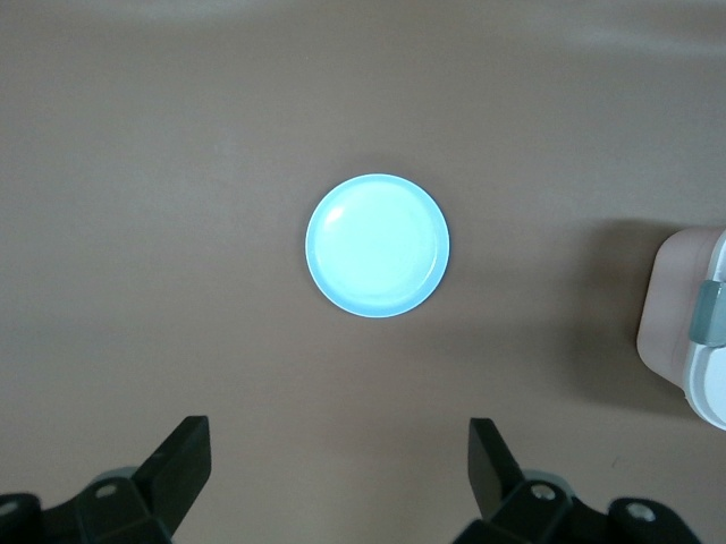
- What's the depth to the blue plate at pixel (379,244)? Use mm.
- Looks like 584 mm.
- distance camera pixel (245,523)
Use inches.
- Somewhere near 25.0 in.
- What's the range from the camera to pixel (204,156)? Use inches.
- Close to 22.8 in.
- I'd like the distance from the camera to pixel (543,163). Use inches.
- It's 22.6 in away.
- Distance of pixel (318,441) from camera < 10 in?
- No.
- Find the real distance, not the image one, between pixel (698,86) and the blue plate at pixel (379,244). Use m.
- It comes to 0.457 m.
